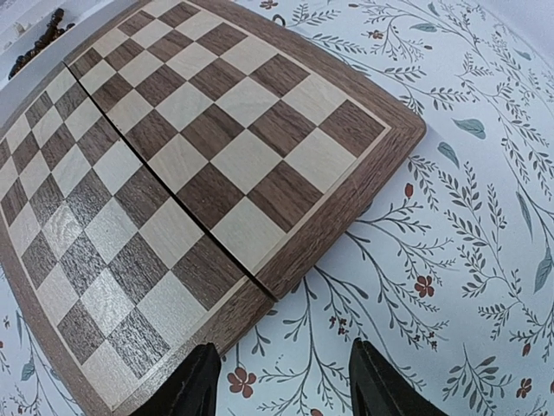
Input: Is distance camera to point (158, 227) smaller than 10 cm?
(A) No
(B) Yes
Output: A
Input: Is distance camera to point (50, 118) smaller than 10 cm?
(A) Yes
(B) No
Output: B
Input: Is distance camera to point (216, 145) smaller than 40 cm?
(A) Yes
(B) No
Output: A
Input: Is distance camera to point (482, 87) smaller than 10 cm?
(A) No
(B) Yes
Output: A
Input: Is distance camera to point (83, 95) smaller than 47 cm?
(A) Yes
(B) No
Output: A
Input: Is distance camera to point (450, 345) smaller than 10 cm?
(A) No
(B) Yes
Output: A
